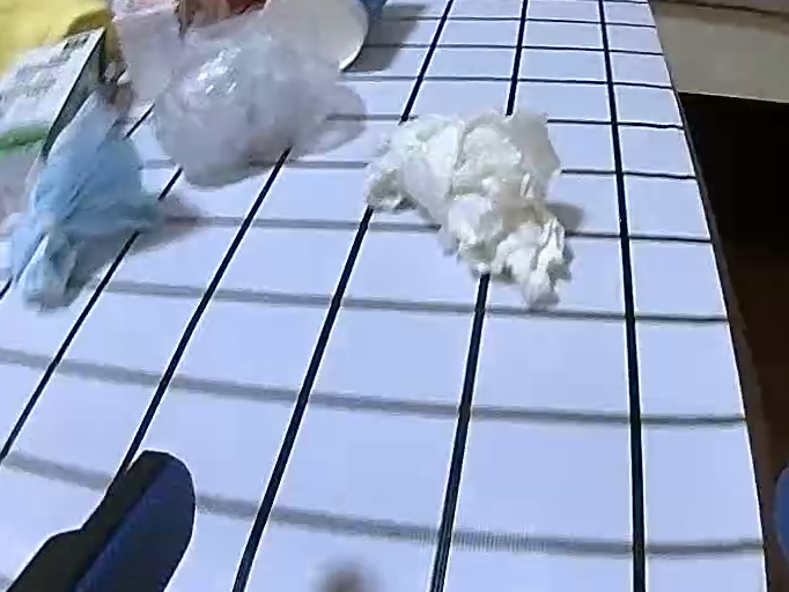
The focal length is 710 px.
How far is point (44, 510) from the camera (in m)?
0.161
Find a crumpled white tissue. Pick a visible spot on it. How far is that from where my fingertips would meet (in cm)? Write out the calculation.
Where the fingertips would meet: pixel (488, 452), depth ≈ 12.9 cm
Crumpled white tissue: pixel (481, 184), depth ≈ 21.7 cm
Ahead = object depth − fingertip depth = 21.7 − 12.9 = 8.8 cm
Right of the fingertips ≈ -0.1 cm
Down from the fingertips ≈ -5.9 cm
Distance = √(ahead² + right² + down²) = √(8.8² + (-0.1)² + (-5.9)²) = 10.6 cm
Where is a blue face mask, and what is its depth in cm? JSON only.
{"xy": [76, 213], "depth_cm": 22.4}
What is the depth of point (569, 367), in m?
0.200
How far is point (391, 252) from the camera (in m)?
0.240
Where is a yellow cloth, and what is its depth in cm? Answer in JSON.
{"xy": [30, 16], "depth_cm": 33.8}
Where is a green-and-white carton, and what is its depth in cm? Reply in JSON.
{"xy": [30, 120], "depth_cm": 25.2}
